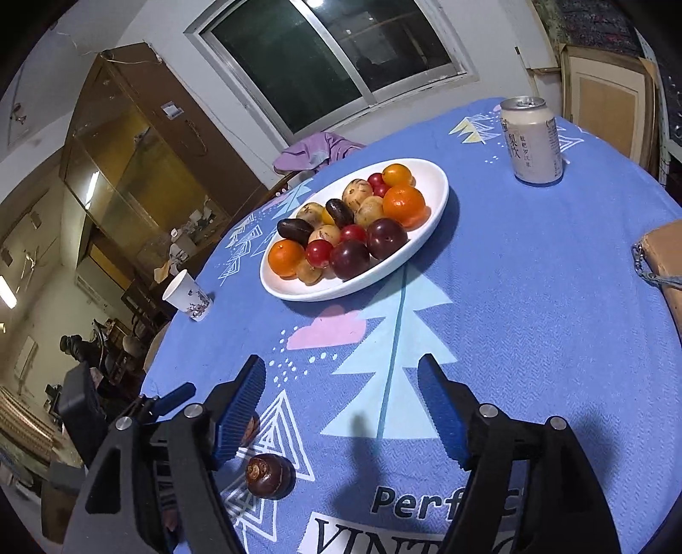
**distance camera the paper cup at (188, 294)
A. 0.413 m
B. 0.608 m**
A. 0.413 m

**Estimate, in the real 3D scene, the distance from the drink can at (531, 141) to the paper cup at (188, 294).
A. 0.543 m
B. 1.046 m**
A. 0.543 m

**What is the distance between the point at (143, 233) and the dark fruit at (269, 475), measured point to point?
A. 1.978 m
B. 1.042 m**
A. 1.978 m

